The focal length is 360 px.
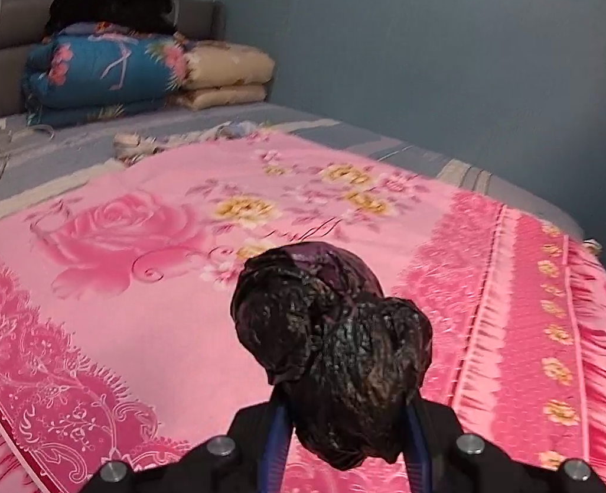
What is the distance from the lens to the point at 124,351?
329 millimetres

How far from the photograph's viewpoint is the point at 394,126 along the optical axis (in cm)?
168.8

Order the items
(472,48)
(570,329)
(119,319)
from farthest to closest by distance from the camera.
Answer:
(472,48) → (570,329) → (119,319)

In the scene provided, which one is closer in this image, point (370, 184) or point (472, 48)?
point (370, 184)

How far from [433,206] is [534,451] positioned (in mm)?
639

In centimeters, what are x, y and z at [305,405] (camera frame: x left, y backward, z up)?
(0.0, -9.3, -4.3)

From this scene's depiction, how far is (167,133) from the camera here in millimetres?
1098

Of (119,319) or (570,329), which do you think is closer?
(119,319)

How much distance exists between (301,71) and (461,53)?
865 mm

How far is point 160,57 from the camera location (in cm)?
121.7

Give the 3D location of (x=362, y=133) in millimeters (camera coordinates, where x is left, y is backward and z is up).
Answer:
(-263, -1611, 524)

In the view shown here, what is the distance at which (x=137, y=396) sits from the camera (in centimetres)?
28.5

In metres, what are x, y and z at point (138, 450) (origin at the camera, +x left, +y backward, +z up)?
(0.138, -0.238, -0.157)

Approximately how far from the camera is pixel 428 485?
6.3 cm

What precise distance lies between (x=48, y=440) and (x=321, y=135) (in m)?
1.346

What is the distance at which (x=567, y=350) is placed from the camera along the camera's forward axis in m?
0.428

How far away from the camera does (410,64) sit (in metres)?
1.539

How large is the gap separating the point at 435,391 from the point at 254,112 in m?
1.582

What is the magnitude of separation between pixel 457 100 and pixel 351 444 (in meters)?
1.717

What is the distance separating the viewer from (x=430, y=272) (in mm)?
554

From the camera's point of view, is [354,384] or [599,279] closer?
[354,384]

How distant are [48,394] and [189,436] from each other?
14.5 cm

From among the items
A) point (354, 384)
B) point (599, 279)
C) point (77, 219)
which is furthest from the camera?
point (599, 279)
